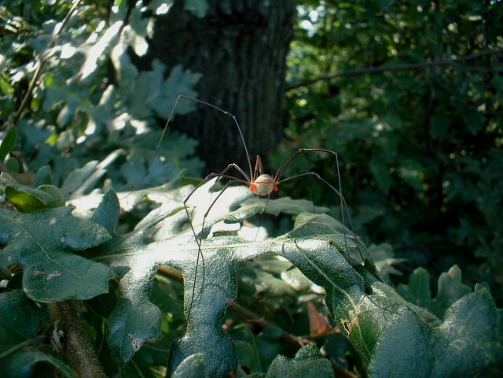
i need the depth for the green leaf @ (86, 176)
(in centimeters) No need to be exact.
About 24cm
